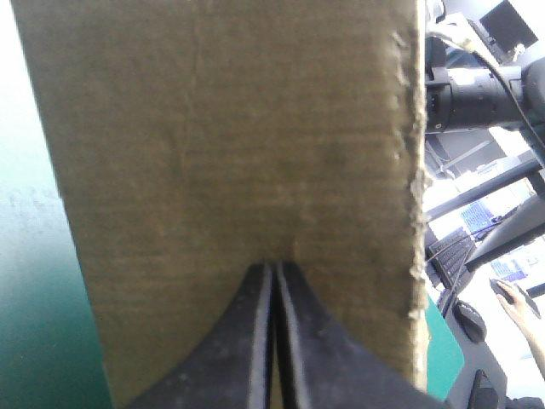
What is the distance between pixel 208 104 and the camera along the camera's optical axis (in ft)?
0.355

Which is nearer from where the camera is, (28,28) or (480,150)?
(28,28)

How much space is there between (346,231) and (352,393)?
56 mm

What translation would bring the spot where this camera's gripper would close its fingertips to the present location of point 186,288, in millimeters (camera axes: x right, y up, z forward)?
(-25, 1, 2)

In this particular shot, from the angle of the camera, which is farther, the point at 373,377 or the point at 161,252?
the point at 161,252

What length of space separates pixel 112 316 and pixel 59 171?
0.046 m

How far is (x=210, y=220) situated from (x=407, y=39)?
6.8cm

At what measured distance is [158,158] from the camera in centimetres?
11.3

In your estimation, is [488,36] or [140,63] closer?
[140,63]

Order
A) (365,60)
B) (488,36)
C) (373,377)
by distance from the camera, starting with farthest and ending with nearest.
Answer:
(488,36) > (365,60) > (373,377)

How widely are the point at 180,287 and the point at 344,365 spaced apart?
0.065 metres

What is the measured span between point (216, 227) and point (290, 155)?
0.095 ft

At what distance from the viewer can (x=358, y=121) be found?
10.6 centimetres

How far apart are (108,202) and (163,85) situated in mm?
37

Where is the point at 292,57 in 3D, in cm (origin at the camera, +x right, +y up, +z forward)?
(0.6, 3.1, 10.3)

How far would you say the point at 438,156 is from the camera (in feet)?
9.843

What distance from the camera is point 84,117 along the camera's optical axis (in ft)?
0.370

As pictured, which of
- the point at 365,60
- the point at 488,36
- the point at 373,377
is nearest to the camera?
the point at 373,377

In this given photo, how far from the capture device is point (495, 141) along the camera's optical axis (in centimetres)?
274.9

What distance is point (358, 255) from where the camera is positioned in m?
0.114

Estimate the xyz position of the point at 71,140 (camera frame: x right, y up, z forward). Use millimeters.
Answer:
(-54, 12, 115)

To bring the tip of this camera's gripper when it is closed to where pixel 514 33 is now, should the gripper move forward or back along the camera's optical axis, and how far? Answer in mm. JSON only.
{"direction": "forward", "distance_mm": 2485}

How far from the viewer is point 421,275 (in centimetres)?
11.5

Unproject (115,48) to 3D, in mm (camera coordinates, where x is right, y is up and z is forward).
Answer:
(-39, 34, 107)

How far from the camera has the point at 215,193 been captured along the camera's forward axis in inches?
4.50

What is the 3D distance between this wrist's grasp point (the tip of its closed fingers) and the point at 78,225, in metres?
0.059

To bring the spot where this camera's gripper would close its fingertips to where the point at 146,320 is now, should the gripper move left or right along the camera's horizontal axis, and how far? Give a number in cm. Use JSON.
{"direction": "left", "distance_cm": 3.8}
